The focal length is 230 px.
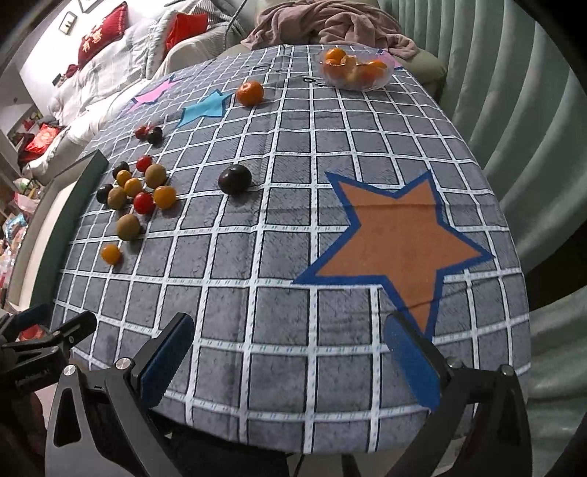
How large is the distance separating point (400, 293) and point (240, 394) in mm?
119

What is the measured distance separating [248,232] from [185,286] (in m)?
0.063

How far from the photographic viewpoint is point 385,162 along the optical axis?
18.6cm

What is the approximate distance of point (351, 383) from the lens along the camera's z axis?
11.2cm

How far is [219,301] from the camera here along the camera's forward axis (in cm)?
14.6

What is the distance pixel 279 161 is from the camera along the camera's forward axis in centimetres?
19.8

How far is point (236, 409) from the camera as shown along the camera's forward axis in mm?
110

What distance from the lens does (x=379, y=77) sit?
23.0 cm

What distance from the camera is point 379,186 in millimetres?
174

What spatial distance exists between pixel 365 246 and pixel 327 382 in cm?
9.4

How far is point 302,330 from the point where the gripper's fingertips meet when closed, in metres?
0.014

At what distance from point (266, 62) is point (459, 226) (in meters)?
0.473

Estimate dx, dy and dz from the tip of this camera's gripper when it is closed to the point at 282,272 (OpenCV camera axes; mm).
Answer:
(-5, -22, 21)

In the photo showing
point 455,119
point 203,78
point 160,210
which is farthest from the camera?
point 455,119

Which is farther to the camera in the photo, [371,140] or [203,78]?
[203,78]

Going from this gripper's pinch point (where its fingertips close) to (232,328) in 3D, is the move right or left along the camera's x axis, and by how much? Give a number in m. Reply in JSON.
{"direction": "left", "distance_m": 0.037}

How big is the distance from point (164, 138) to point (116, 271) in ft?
0.676

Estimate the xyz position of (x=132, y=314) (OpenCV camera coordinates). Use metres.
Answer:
(-0.127, 0.052, 0.149)

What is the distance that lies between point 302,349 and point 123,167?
0.299 m

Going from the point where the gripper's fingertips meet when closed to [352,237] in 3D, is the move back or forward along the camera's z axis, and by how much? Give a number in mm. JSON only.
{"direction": "forward", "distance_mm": 26}

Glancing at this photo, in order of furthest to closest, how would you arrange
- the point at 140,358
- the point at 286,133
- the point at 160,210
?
the point at 286,133 → the point at 160,210 → the point at 140,358

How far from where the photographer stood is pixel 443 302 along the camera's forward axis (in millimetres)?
125

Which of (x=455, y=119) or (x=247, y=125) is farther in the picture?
(x=455, y=119)

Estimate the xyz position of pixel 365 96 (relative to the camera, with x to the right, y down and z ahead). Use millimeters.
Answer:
(110, -218, 251)

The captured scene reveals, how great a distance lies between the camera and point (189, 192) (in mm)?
200

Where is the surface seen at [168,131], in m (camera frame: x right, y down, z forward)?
(-0.181, -0.181, 0.272)

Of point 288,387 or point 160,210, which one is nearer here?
point 288,387
